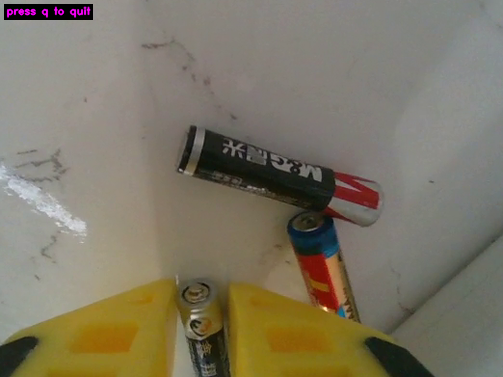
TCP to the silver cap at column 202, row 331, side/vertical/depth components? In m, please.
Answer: Right 0.000 m, down 0.005 m and back 0.006 m
